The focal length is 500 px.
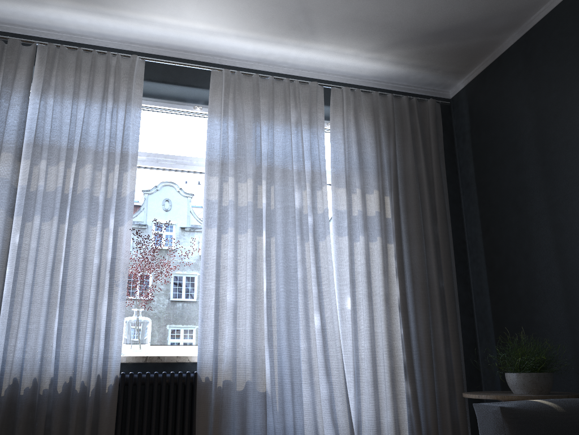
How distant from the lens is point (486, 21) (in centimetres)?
341

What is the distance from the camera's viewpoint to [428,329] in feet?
11.1

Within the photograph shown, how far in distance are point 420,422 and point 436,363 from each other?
15.7 inches

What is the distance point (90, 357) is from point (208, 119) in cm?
169

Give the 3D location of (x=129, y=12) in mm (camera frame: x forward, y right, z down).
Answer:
(3272, -1043, -1390)

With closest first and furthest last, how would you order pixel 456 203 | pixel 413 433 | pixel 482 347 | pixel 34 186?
pixel 34 186 → pixel 413 433 → pixel 482 347 → pixel 456 203

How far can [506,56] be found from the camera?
11.9 feet

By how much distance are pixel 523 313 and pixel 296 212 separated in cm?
163

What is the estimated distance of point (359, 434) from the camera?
10.1 ft

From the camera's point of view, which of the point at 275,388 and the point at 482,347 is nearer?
the point at 275,388

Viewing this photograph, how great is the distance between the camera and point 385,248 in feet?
11.4

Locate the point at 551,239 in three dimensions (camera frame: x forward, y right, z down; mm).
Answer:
(3101, 1621, 89)

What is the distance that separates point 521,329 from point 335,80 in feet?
7.47

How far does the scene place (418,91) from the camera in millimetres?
4182

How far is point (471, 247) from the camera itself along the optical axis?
3867 millimetres

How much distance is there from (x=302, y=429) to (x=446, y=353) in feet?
3.65

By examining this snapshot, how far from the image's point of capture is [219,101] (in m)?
3.48

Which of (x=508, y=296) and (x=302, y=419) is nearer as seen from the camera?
(x=302, y=419)

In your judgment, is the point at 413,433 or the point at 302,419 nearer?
the point at 302,419

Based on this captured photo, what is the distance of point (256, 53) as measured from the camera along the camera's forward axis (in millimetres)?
3717

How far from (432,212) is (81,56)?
2.65 m

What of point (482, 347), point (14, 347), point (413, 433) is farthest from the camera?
point (482, 347)

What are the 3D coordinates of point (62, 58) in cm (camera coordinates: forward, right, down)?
(320, -145, -107)
